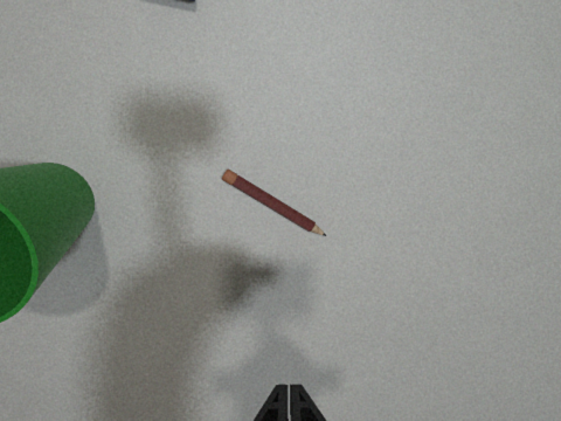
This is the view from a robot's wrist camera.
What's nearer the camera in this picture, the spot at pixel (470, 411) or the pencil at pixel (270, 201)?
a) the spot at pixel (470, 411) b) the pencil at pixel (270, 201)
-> b
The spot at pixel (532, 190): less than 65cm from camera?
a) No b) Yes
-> b
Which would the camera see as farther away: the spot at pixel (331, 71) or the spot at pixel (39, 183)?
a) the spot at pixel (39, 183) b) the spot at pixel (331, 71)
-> b
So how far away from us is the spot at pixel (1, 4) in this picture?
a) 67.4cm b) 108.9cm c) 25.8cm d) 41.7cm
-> c
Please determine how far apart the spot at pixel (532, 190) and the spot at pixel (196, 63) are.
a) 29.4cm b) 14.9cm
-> a
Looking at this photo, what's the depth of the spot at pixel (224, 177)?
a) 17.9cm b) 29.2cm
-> b
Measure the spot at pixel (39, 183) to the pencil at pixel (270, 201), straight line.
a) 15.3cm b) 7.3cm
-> a
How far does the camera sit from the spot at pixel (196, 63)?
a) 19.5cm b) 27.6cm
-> b
